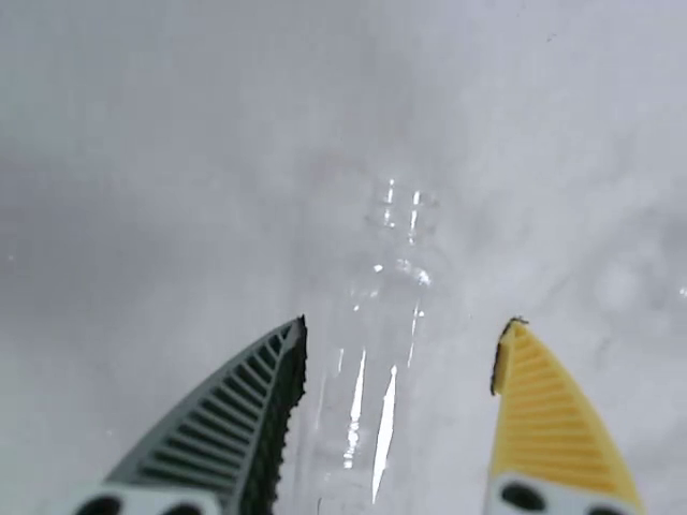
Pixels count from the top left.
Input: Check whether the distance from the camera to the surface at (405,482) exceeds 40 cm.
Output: no
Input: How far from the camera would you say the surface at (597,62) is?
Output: 14.5 cm
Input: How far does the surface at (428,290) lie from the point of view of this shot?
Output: 16.0 cm
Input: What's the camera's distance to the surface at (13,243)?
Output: 15.1 cm
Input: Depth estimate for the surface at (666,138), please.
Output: 15.1 cm
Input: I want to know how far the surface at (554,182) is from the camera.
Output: 15.3 cm
